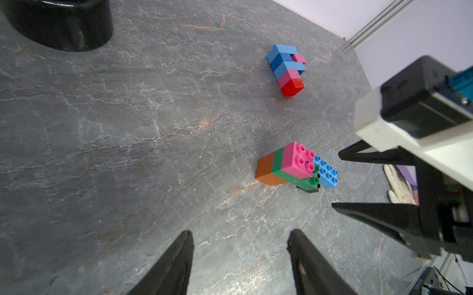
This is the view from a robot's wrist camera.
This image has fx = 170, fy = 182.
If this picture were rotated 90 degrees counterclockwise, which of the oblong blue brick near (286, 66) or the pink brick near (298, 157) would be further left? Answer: the oblong blue brick
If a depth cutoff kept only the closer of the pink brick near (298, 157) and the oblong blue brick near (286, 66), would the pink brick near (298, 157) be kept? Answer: yes
